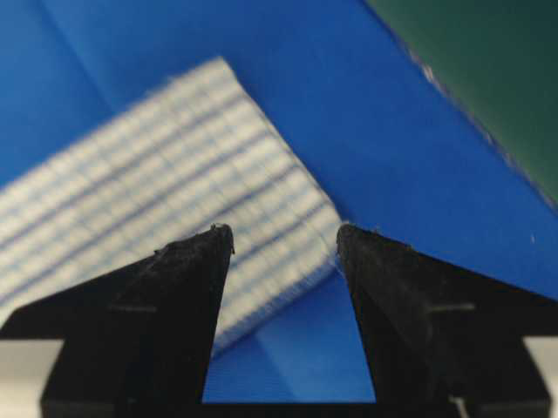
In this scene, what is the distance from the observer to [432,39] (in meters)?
0.34

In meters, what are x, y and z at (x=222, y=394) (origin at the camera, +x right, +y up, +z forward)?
(-0.025, -0.083, 0.264)

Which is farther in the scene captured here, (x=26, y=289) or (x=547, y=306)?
(x=26, y=289)

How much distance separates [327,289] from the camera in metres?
0.28

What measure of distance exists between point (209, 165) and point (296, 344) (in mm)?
108

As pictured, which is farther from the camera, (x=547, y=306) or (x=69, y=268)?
(x=69, y=268)

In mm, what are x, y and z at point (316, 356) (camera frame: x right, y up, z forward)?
(20, -66, 268)

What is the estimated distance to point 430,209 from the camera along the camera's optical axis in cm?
29.4

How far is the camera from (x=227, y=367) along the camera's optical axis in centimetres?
26.8

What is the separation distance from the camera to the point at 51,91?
13.25 inches

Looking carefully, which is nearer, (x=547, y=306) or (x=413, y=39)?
(x=547, y=306)

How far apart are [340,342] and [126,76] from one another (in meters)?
0.20

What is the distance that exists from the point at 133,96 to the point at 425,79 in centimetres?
17.0

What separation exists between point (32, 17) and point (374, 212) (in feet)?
0.82

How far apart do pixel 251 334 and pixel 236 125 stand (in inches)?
4.63

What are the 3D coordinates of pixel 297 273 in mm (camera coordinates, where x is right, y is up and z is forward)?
(11, -28, 283)

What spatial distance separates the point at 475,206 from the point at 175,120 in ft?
0.56

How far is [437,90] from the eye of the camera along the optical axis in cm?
32.5

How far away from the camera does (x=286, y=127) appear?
0.32 m

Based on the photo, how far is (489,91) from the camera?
32.3 centimetres

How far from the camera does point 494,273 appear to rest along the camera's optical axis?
27.9cm
